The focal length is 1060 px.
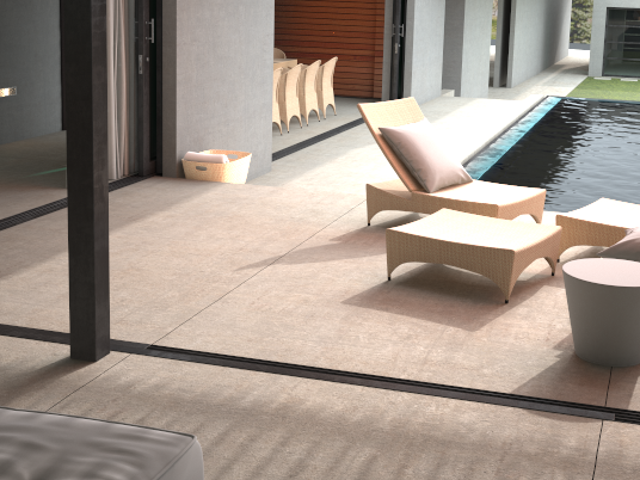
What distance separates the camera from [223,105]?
9.49 metres

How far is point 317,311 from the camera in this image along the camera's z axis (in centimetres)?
536

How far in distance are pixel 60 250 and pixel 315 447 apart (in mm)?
3115

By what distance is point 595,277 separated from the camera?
15.1ft

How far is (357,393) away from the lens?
14.0ft

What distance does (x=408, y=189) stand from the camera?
694cm

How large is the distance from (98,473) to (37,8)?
8474 mm

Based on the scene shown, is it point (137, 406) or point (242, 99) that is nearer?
point (137, 406)

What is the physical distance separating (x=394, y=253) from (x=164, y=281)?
127 cm

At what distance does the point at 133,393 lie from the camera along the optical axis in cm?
422

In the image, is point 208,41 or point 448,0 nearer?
point 208,41

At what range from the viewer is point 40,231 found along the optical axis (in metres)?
6.85

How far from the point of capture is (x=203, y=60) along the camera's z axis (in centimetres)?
898

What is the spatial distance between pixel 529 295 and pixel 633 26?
27.8m

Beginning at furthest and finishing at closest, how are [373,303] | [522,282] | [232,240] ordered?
[232,240], [522,282], [373,303]

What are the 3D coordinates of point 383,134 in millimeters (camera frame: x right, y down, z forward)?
(430, -711, 7049)

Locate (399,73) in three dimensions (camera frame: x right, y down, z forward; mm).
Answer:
(1249, -2620, 16434)

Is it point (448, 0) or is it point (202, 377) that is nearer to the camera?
point (202, 377)

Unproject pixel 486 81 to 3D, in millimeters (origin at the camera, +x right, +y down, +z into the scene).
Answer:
(3688, -3502, 23071)

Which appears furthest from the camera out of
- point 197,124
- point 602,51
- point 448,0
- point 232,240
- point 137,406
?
point 602,51

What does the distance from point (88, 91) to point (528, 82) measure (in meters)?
25.6

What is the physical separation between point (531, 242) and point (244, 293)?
5.15 ft

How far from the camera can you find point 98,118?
4.34 m
